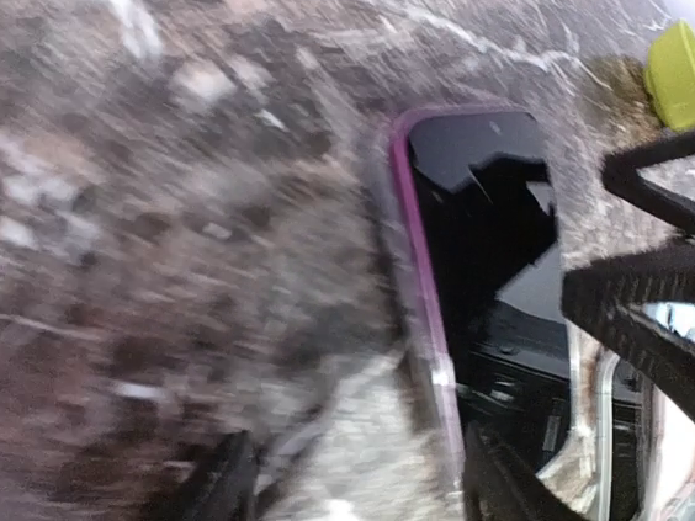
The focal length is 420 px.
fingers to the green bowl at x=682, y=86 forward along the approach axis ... 199 millimetres
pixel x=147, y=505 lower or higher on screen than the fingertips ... Lower
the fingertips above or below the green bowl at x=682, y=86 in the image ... Below
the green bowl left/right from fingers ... Right: 246 millimetres
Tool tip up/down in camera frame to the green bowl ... Up
